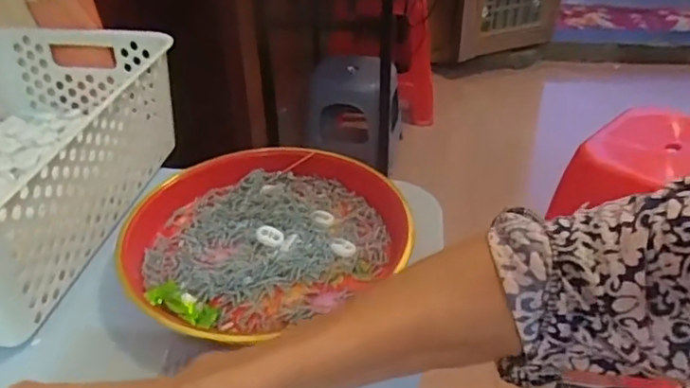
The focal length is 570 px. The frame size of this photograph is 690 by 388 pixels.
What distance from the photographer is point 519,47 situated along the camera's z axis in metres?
2.741

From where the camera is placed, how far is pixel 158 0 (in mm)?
1706

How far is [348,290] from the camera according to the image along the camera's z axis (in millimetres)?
417

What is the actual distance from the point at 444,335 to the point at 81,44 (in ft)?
1.547

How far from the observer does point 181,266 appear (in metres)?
0.442

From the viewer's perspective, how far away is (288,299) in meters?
0.414

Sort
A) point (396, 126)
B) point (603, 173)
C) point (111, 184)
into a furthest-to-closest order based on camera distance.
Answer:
point (396, 126), point (603, 173), point (111, 184)

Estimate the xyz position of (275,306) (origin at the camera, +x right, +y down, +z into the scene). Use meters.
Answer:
(-0.050, 0.080, 0.409)

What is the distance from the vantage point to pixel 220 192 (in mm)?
521

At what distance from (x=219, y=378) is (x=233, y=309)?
149 mm

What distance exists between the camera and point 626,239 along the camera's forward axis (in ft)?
0.927

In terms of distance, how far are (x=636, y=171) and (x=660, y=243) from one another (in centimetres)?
91.0

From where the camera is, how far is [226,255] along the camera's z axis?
1.490 feet

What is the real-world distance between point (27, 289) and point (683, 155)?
3.660 ft

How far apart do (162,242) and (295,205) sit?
112 mm

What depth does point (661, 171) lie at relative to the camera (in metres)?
1.088

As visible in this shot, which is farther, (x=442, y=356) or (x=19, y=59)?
(x=19, y=59)

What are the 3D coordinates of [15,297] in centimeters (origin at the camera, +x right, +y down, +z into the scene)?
(-21.3, 6.7, 37.2)

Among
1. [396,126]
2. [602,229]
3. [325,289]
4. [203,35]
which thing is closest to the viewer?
[602,229]

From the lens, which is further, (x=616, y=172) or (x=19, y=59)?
(x=616, y=172)

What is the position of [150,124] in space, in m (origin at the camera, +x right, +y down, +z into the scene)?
(-0.186, -0.066, 0.547)

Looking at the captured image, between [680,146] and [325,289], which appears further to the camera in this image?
[680,146]
